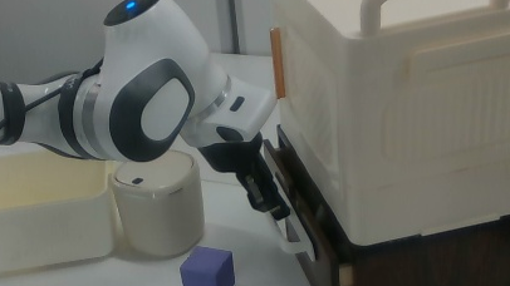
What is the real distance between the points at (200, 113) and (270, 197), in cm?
14.4
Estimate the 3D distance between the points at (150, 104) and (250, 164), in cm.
19.8
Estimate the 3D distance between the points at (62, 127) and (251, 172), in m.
0.24
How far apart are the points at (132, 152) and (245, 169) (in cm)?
18.2
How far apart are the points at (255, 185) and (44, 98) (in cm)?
26.9
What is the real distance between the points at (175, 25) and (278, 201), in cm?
27.1
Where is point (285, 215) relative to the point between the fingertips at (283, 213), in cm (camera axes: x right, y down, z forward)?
0.2, 0.2, -1.7
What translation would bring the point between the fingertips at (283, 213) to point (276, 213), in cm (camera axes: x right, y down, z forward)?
-1.0, 0.0, -2.1
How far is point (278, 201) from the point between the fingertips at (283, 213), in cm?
6.6
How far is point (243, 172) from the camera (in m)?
0.92
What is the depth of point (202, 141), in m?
0.88
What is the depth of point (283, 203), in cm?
100.0
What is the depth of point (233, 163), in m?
0.91
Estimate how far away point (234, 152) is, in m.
0.90
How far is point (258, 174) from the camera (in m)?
0.93
